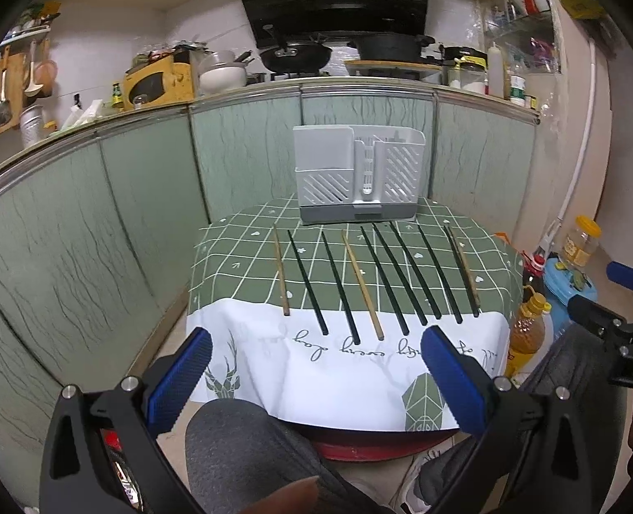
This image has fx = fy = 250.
**Find the distance between the white slotted utensil holder at <358, 179> and the camera. Report lengths in centimetres. Roughly is fine. Format: JSON**
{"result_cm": 45}

**Is the camera closer to point <275, 172> than to the small table at <216, 259>? Format: JSON**
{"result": false}

**point <295, 302> vs point <260, 172>, which is further away
Format: JSON**
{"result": "point <260, 172>"}

**Compare the depth of point <284, 352> and point <283, 44>. Which is farther? Format: JSON**
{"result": "point <283, 44>"}

**Depth-wise, which is further back, point <483, 228> or point <364, 111>? Format: JSON**
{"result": "point <364, 111>"}

